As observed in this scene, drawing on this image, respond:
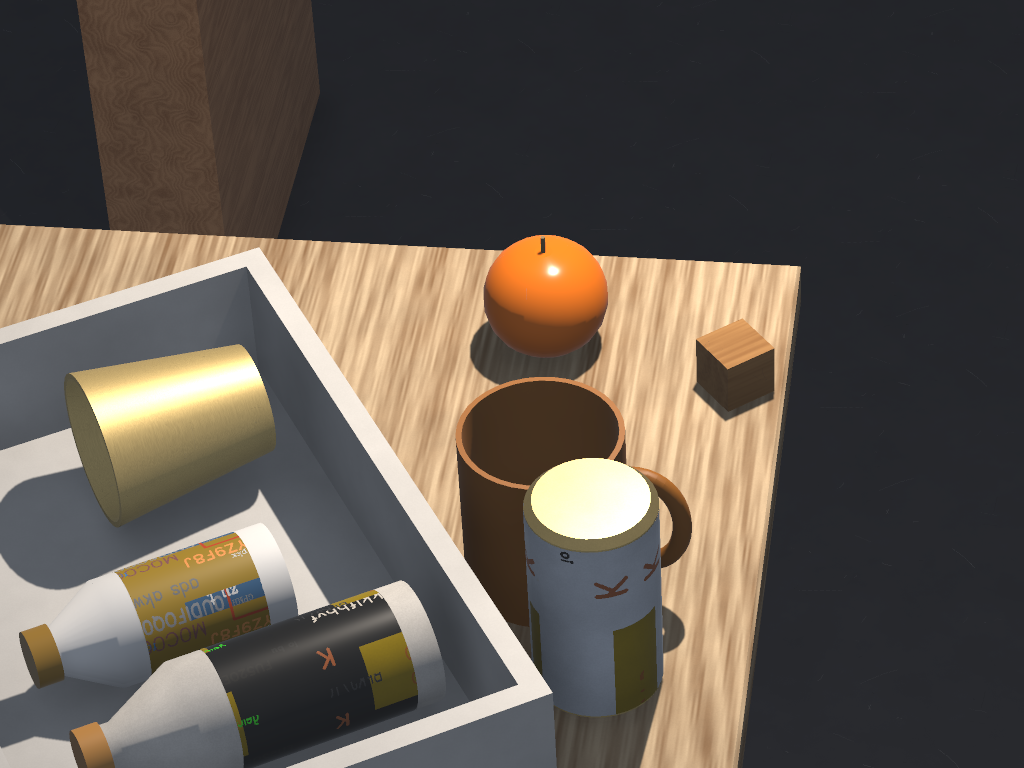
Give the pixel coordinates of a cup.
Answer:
(167, 426)

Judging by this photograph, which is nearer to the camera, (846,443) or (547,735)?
(547,735)

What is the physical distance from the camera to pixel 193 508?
2.01 meters

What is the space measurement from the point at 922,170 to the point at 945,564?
0.54m

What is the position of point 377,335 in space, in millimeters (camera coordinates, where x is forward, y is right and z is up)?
(2117, -75, 27)

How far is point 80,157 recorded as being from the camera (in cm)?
368.5

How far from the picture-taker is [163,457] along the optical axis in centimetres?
196.0

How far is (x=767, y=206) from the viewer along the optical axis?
3579 millimetres

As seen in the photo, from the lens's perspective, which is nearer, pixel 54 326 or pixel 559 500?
pixel 559 500

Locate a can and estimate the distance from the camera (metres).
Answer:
(595, 585), 1.820 metres

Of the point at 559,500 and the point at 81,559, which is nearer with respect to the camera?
the point at 559,500

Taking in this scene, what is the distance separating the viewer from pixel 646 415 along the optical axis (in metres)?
2.06

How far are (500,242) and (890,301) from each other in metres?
0.37

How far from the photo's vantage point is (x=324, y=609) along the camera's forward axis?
6.113 feet

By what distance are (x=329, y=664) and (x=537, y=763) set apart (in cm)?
11.2

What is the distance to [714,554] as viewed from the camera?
1.97 metres

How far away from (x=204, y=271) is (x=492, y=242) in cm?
151.8

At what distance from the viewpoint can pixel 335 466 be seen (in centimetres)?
200.2

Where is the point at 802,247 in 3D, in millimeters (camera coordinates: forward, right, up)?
(3530, 271, 127)
